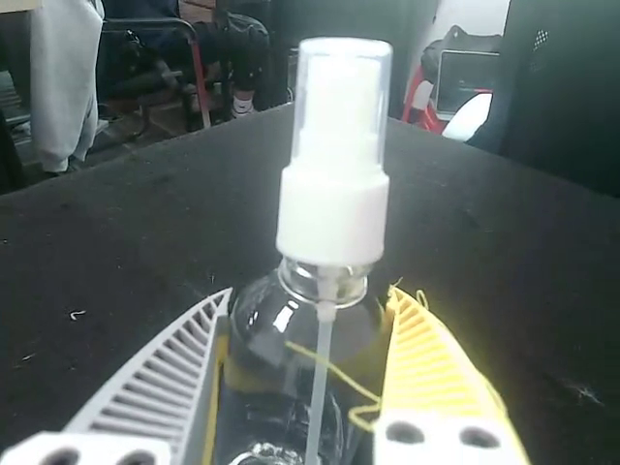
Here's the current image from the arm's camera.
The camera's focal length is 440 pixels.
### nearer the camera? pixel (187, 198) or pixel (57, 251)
pixel (57, 251)

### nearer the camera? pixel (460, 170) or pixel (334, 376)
pixel (334, 376)

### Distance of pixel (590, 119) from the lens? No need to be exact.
roughly 45 centimetres

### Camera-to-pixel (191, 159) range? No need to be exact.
roughly 39 centimetres

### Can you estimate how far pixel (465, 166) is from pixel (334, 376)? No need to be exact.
roughly 34 centimetres

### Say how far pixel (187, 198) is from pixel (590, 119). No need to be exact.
roughly 41 centimetres

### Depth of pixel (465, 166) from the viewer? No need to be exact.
roughly 40 centimetres

